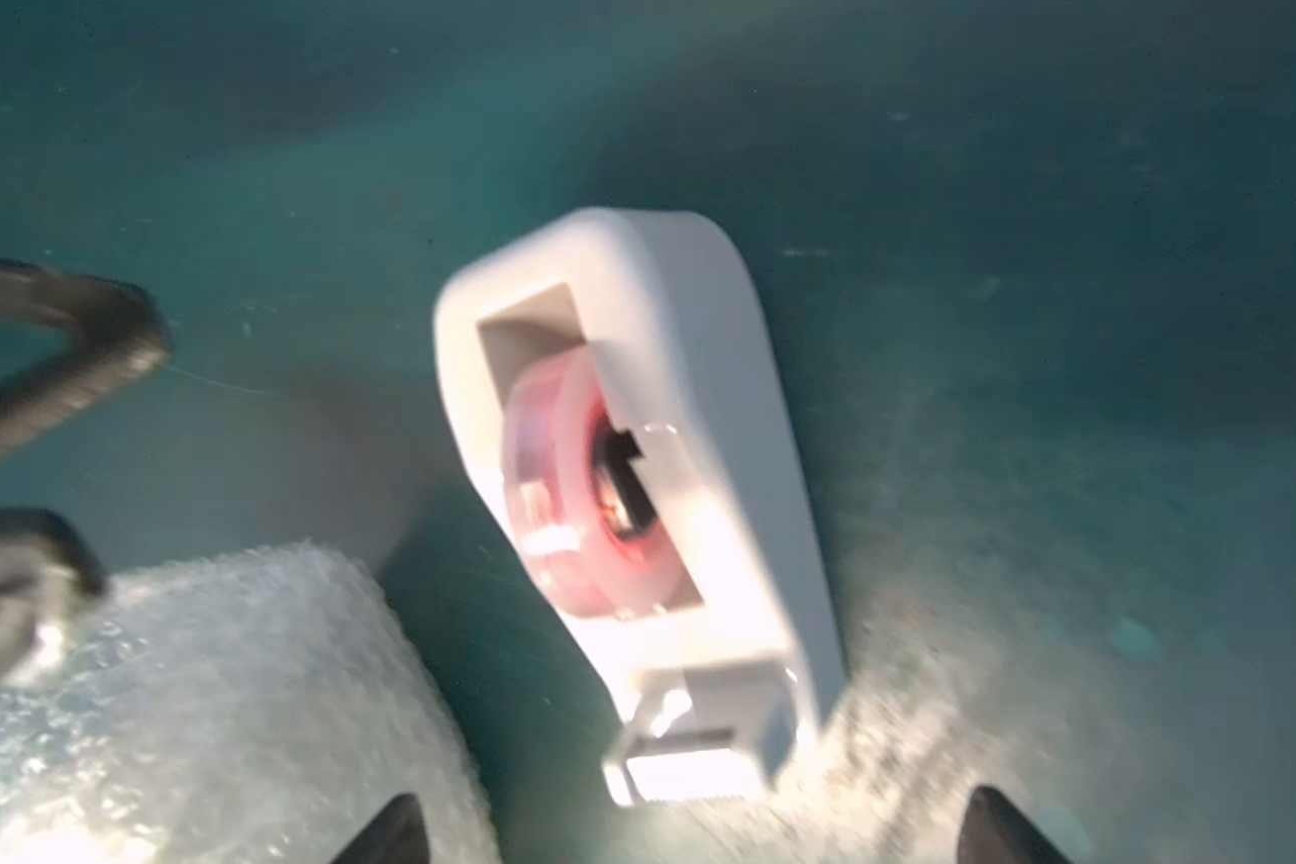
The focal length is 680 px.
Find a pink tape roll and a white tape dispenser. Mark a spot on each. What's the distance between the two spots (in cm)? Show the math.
Pink tape roll: pixel (606, 565), depth ~ 13.5 cm
White tape dispenser: pixel (612, 401), depth ~ 13.2 cm
Offset across the image ~ 3.0 cm
Depth offset = 13.5 - 13.2 = 0.3 cm
Straight-line distance = sqrt(offset across the image**2 + depth offset**2) = sqrt(3.0**2 + 0.3**2) = 3.0 cm
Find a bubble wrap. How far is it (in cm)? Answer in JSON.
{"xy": [175, 776], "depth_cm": 14.8}
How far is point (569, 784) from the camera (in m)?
0.21
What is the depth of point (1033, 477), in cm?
14.6
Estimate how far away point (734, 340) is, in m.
0.15
